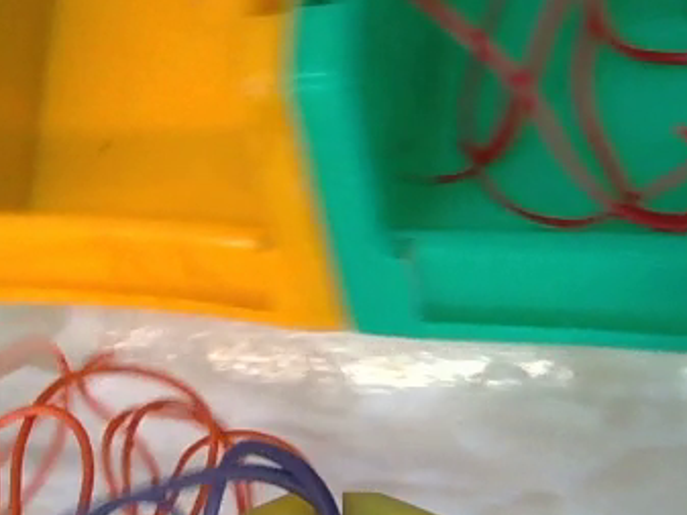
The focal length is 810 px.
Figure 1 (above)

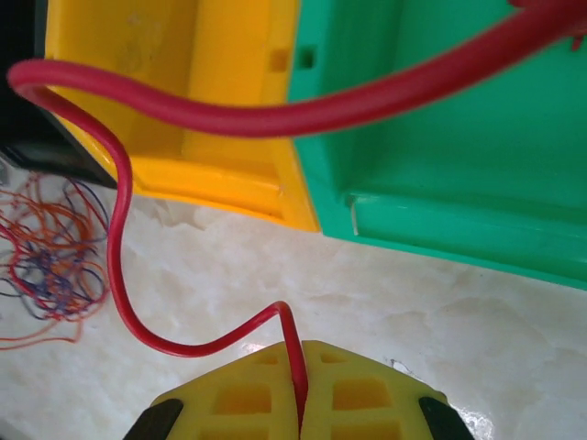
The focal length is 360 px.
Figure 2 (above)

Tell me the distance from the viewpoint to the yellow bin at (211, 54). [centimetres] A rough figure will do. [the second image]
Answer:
approx. 21 cm
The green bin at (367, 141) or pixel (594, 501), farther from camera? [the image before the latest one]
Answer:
pixel (594, 501)
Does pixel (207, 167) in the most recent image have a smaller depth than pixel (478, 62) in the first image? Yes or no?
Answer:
yes
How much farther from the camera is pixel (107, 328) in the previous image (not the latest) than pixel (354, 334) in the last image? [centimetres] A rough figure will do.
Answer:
5 cm
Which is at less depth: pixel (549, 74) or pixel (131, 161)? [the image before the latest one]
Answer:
pixel (549, 74)
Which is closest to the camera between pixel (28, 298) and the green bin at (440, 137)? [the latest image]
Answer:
the green bin at (440, 137)
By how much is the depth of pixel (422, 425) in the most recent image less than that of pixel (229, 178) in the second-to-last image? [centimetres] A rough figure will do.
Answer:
16 cm
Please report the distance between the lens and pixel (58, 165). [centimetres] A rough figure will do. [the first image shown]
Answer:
approx. 23 cm
